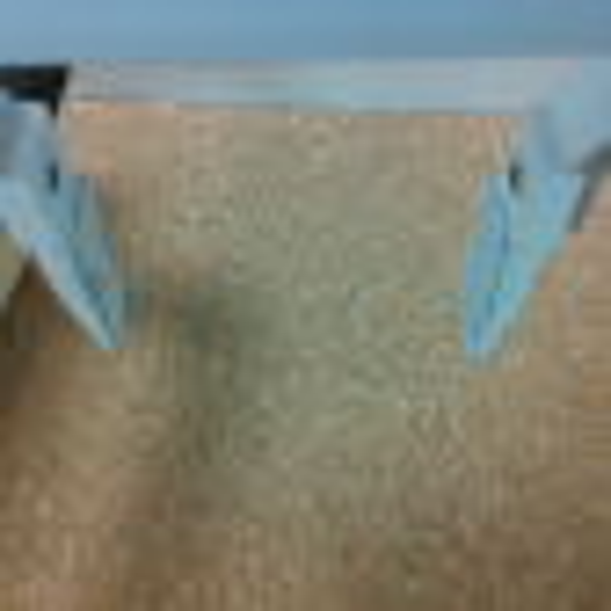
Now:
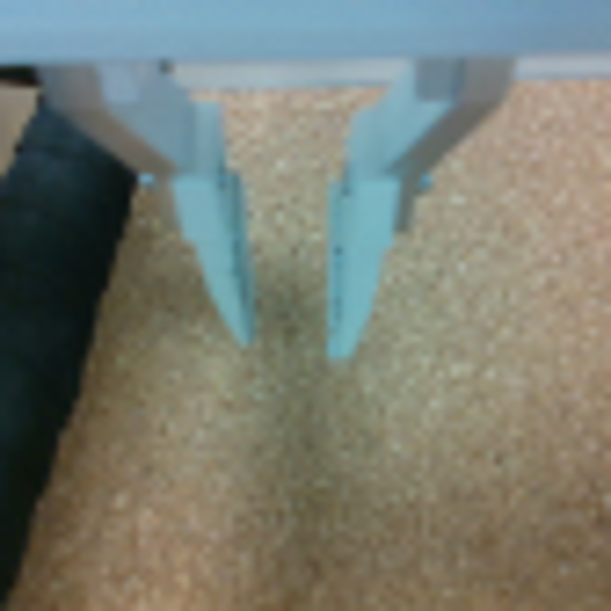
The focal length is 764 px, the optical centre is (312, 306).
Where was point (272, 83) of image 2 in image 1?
[228, 102]
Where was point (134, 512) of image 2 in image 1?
[34, 500]
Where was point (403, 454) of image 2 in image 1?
[286, 464]
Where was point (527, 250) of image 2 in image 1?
[435, 280]
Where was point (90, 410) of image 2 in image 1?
[10, 404]
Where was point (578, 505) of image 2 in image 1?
[435, 524]
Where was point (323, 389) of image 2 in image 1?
[224, 398]
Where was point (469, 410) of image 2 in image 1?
[353, 428]
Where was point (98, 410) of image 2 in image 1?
[17, 404]
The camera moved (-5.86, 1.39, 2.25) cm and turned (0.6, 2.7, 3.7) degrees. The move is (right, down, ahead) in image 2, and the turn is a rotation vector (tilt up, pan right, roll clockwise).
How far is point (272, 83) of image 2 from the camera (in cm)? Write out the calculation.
In image 1: (228, 102)
Lens distortion: small
Corrected for the turn = (228, 102) rotated by (-0.6, -2.7, -3.7) degrees = (179, 116)
Disparity in x = 179 - 272 = -93 px
Pixels from centre = 179 - 312 = -133 px
Depth = (focal length * move right - pixels from centre * move ahead) / disparity = (764 * (-5.86) - (-133) * 2.25) / (-93) = (-4477.04 - (-299.25)) / (-93) = -4177.79 / (-93) = 44.9 cm
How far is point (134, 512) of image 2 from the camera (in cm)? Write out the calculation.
In image 1: (34, 500)
Lens distortion: small
Corrected for the turn = (34, 500) rotated by (-0.6, -2.7, -3.7) degrees = (5, 531)
Disparity in x = 5 - 134 = -129 px
Pixels from centre = 5 - 312 = -307 px
Depth = (focal length * move right - pixels from centre * move ahead) / disparity = (764 * (-5.86) - (-307) * 2.25) / (-129) = (-4477.04 - (-690.75)) / (-129) = -3786.29 / (-129) = 29.4 cm
